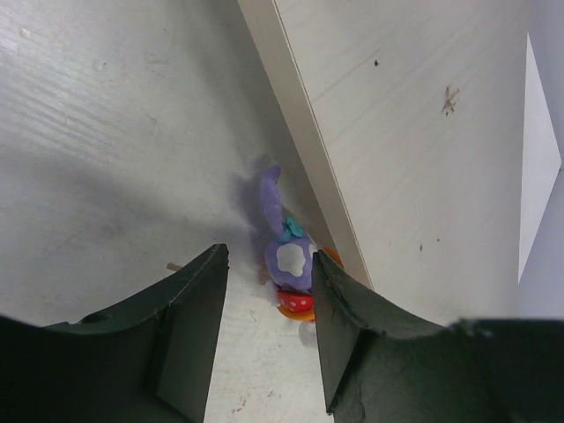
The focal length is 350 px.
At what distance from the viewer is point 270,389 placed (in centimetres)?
23.7

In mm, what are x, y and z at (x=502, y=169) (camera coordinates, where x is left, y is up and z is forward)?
(-164, 34, 253)

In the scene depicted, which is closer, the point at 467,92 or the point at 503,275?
the point at 467,92

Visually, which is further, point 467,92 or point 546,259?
point 546,259

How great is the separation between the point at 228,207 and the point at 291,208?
4.5 cm

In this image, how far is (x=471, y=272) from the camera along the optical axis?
26.0 centimetres

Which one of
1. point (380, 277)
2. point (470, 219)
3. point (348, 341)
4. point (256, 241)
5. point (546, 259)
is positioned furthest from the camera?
point (546, 259)

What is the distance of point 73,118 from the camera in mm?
126

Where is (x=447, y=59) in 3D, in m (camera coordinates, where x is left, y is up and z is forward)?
(-0.080, 0.075, 0.165)

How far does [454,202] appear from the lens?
208mm

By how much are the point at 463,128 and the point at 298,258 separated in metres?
0.120

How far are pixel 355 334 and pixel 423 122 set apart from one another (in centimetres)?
13.1

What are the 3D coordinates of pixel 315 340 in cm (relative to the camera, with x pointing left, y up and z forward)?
(-2.6, -9.4, 26.0)

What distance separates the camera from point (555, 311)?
661 mm

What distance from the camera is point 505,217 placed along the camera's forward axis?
285 mm

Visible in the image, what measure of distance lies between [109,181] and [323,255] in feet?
0.298

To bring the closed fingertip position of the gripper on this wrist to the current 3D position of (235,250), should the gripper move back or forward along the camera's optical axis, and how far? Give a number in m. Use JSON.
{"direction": "forward", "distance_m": 0.041}

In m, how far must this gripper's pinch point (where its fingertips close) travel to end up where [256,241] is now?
0.050

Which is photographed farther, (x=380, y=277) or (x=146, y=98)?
(x=380, y=277)

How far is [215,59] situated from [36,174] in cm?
8.8

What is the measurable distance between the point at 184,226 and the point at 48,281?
5.9 centimetres

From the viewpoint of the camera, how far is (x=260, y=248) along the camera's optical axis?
0.202 metres

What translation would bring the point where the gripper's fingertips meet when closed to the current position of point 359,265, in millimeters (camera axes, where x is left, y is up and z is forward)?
(-42, -6, 13)

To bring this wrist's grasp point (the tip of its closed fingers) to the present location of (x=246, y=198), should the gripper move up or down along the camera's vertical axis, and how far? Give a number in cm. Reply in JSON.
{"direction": "up", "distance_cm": 2.6}

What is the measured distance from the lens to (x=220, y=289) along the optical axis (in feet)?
0.455

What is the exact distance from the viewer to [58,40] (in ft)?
0.388

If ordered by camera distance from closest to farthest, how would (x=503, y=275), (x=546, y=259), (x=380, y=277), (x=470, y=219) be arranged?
(x=380, y=277) < (x=470, y=219) < (x=503, y=275) < (x=546, y=259)
